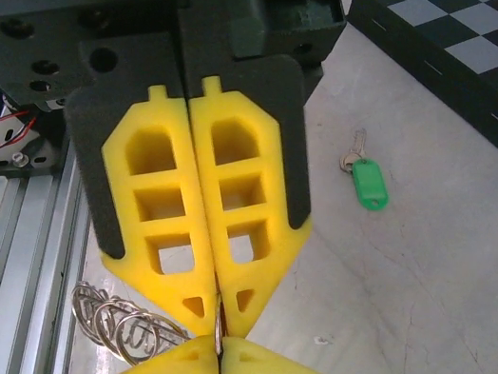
(1) Is a left pan the correct fix for the bright green plastic tag at pixel <369, 183> being off-centre?
Solution: No.
(2) Would a small pan to the right move the chessboard at pixel <456, 37> closer to the edge of the picture?
Solution: No.
